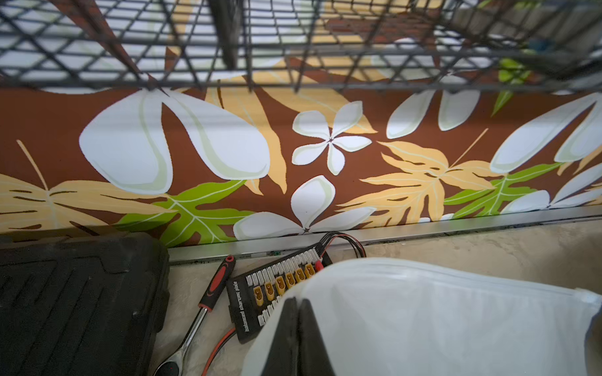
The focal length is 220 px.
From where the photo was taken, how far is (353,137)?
0.260 meters

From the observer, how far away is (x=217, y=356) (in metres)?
0.242

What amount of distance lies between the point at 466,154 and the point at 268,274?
1.016 feet

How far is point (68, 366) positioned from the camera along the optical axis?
169mm

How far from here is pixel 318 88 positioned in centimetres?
21.3

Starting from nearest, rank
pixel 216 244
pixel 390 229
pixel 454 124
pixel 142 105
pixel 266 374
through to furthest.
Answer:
pixel 266 374 → pixel 142 105 → pixel 454 124 → pixel 216 244 → pixel 390 229

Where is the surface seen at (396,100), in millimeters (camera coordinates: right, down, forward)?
(100, -86, 235)

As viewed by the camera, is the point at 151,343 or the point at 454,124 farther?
the point at 454,124

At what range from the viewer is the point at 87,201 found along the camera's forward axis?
0.261 metres

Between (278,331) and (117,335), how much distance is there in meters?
0.199

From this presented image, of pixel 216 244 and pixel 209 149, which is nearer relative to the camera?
pixel 209 149

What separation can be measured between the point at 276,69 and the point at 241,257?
246mm

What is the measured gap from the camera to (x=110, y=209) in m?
0.276

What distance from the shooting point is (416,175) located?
32.6 cm

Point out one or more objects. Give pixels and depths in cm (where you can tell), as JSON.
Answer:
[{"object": "white film", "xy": [431, 318]}, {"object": "ratchet", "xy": [203, 311], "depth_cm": 25.8}, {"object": "charging board", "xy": [255, 294], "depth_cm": 27.0}]

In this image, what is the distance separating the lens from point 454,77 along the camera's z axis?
0.744 feet

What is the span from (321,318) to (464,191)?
0.372 meters

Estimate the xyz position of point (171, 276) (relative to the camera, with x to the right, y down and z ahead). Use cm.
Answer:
(-17.1, 10.9, 29.3)
